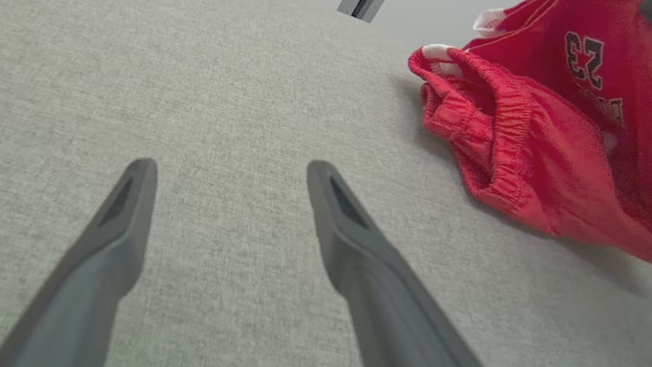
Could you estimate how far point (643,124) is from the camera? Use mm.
It's 238 mm away.
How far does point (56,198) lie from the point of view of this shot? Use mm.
It's 138 mm away.
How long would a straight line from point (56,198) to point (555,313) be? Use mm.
I'd say 238 mm.
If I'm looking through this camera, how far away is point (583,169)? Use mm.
240 mm.
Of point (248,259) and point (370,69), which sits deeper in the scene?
Point (370,69), I'd say.
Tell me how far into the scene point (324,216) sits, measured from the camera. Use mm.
It's about 90 mm away.
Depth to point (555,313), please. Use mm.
Looks like 229 mm.
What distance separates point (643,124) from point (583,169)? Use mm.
That's roughly 38 mm.
